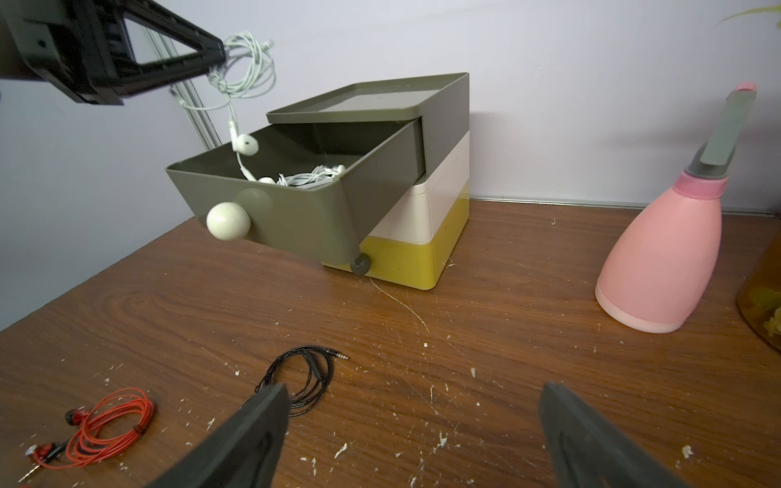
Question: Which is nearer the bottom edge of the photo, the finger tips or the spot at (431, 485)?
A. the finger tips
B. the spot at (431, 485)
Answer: B. the spot at (431, 485)

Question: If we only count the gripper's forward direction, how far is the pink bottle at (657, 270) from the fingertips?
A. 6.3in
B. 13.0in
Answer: A. 6.3in

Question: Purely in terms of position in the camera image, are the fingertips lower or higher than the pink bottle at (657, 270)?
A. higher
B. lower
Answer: B. lower

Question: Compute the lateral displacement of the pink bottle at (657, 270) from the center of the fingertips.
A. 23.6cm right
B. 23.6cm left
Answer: A. 23.6cm right

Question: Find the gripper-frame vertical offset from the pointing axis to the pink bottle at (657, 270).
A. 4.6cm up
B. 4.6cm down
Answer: B. 4.6cm down

